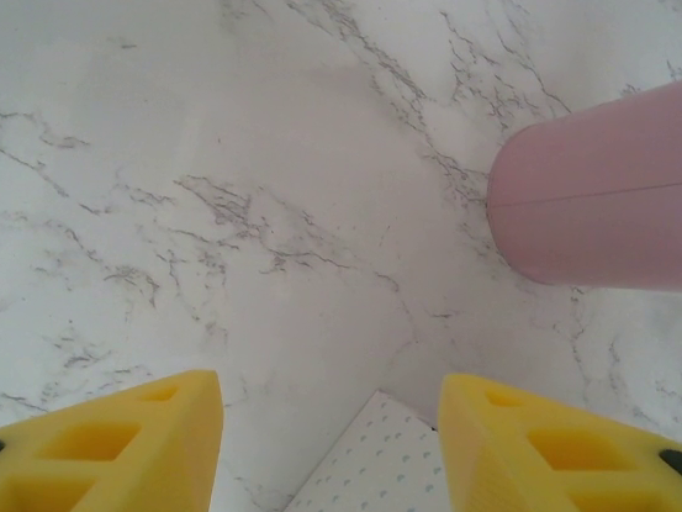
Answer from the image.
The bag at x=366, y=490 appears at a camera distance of 0.214 meters.
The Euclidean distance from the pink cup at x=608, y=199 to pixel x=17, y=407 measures 0.281 meters.
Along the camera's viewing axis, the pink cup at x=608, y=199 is 0.223 meters out.
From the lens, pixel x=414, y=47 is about 0.278 meters away.
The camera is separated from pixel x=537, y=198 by 0.265 meters.
